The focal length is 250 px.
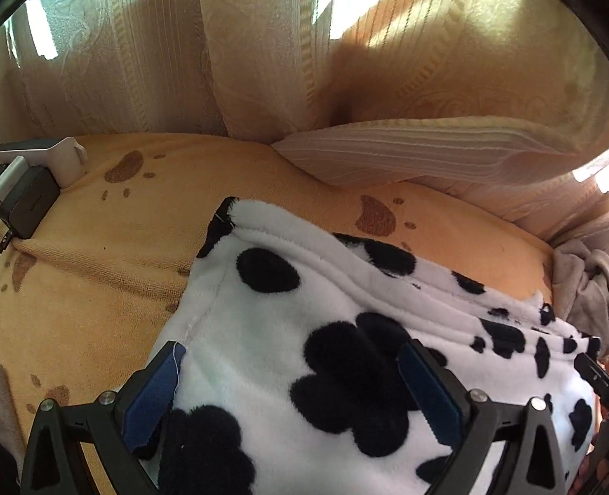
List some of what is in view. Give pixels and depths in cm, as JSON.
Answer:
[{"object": "orange paw-print cover", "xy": [91, 243], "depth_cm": 14.2}]

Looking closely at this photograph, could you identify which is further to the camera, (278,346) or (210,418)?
(278,346)

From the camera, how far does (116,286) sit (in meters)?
0.135

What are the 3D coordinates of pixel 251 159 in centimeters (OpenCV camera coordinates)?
(-4.6, -7.9, 21.1)

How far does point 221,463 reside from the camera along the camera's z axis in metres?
0.065

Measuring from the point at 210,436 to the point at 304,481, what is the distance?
1.66 inches

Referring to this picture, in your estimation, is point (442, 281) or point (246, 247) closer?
point (246, 247)

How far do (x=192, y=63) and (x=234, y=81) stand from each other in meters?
0.057

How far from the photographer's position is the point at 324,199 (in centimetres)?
20.2

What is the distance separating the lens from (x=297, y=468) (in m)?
0.071

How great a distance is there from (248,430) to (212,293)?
65mm

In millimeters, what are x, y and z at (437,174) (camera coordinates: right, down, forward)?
(73, -41, 121)

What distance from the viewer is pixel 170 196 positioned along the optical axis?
179 mm

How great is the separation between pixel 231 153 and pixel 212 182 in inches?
1.52

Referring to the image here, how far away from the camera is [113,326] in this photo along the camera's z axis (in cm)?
12.2

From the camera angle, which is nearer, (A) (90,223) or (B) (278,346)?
(B) (278,346)

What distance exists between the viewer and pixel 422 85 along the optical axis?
11.5 cm

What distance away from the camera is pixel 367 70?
4.77 inches
